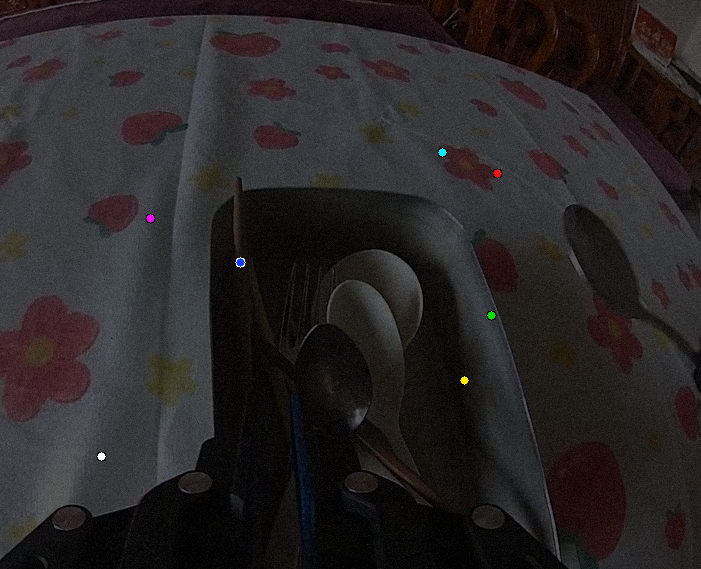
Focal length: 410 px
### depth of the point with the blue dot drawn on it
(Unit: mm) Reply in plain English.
The point with the blue dot drawn on it sits 156 mm from the camera.

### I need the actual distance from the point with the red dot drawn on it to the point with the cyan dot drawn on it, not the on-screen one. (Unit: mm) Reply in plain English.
The distance of the point with the red dot drawn on it from the point with the cyan dot drawn on it is about 55 mm.

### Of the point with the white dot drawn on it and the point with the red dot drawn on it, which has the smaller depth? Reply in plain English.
Looking at the point with the white dot drawn on it and the point with the red dot drawn on it, what sits nearer the lens is the point with the white dot drawn on it.

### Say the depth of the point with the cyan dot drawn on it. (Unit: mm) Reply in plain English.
Seen from the camera, the point with the cyan dot drawn on it lies at a depth of 338 mm.

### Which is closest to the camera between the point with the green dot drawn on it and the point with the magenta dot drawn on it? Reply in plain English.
Between the point with the green dot drawn on it and the point with the magenta dot drawn on it, the one closer to the camera is the point with the green dot drawn on it.

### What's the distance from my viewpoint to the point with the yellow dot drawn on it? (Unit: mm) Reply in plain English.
The point with the yellow dot drawn on it sits 195 mm from the camera.

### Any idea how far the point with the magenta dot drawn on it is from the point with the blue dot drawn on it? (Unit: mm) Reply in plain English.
The point with the blue dot drawn on it lies at a distance from the point with the magenta dot drawn on it of about 106 mm.

